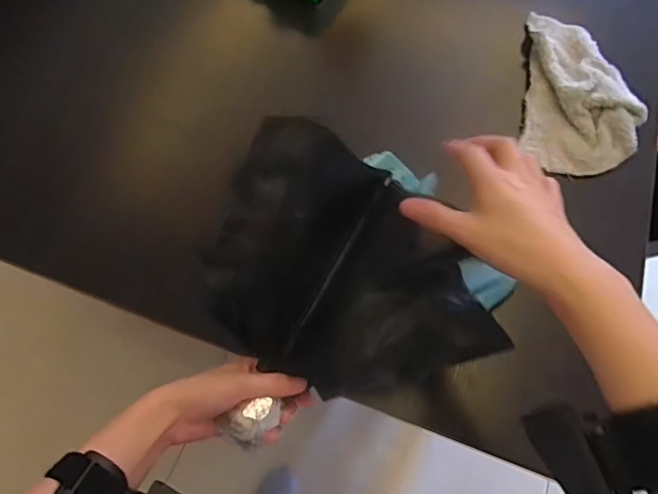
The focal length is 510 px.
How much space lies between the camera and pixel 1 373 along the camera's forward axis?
1509mm

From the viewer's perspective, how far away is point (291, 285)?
1.439 feet

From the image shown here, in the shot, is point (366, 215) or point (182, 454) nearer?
point (366, 215)

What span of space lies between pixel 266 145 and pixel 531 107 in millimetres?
375

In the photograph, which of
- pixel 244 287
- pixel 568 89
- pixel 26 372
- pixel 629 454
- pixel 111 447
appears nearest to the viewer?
pixel 629 454

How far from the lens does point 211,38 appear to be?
1.61 meters

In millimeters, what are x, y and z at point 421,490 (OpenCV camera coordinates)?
(203, 542, 1215)

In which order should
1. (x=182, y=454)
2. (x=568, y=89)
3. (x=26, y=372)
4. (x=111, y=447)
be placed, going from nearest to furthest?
(x=111, y=447)
(x=568, y=89)
(x=182, y=454)
(x=26, y=372)

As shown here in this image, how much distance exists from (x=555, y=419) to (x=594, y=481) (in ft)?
0.10

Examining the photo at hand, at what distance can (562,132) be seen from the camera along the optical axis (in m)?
0.61

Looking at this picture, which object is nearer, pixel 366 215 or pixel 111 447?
pixel 111 447

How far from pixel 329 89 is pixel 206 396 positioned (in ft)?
5.13

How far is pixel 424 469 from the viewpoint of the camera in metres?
1.23

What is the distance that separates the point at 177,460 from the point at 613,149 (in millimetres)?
1109

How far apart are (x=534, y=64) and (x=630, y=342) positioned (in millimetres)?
483

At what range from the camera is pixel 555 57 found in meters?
0.63

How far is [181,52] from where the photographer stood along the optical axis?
5.162 feet

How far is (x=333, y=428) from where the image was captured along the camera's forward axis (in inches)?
49.75

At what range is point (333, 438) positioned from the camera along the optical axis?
125.5 cm

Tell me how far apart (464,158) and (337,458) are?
103.5cm

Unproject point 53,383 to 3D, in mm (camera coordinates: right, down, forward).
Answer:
(-867, 424, 1604)

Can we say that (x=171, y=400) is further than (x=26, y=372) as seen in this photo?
No

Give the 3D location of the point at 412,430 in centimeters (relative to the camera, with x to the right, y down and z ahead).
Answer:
(18.9, 41.7, 123.5)
